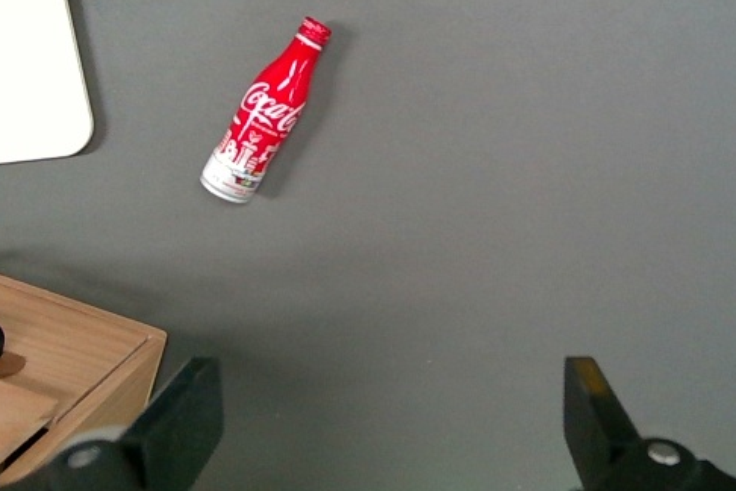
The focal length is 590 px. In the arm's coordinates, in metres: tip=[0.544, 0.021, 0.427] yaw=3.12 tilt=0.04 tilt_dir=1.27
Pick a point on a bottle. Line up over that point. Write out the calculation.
Bottle: at (261, 112)
Going straight down, the gripper lands at: (421, 145)
Offset right in the picture ~ -0.146 m
Offset up in the picture ~ 0.041 m
Picture right, in the arm's axes = (cos(yaw), sin(yaw)) = (cos(3.12), sin(3.12)) = (-1.000, 0.022)
Picture up, in the arm's axes = (-sin(yaw), cos(yaw)) = (-0.022, -1.000)
Move = offset right * picture right + offset up * picture up = -0.146 * (-1.000, 0.022) + 0.041 * (-0.022, -1.000) = (0.145, -0.044) m
Target = tip + move = (0.544, 0.021) + (0.145, -0.044) = (0.689, -0.023) m
Length of the move = sqrt(0.145**2 + (-0.044)**2) = 0.152 m
Lined up before the move (within 0.02 m)? 0.152 >= 0.02, so no
